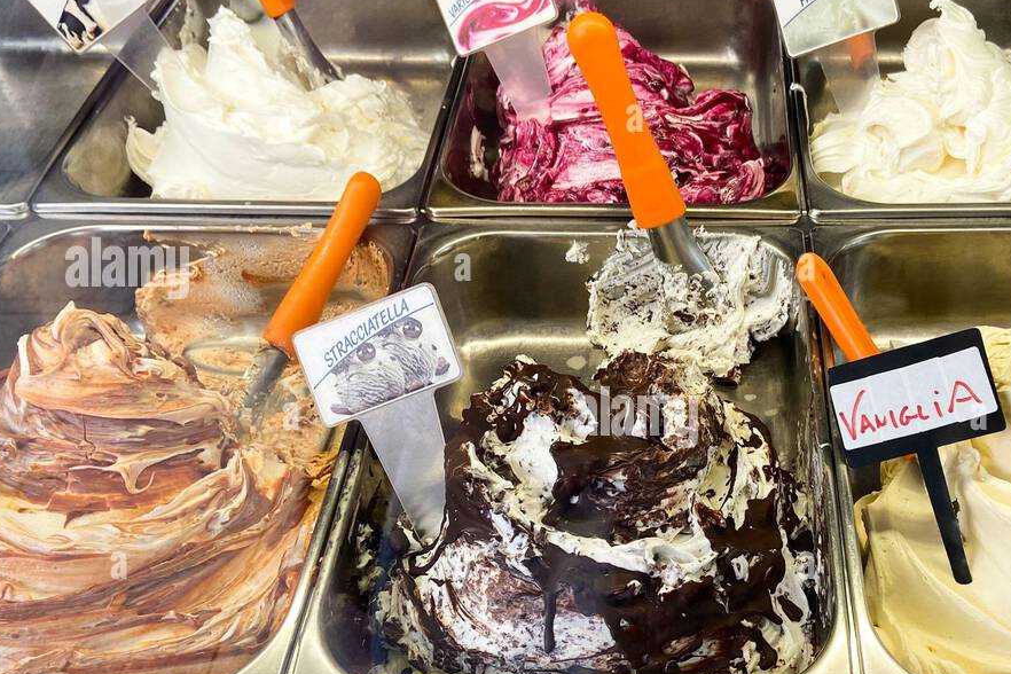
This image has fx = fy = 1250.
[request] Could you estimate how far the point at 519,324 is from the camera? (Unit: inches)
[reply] Maybe 28.7 inches.
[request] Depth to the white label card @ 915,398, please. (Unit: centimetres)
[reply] 49.3 centimetres, roughly.
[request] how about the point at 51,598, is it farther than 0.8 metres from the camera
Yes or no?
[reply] No.
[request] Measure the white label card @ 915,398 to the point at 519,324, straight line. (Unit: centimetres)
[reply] Just about 30.1 centimetres.
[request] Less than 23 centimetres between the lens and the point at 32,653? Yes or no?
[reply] No.
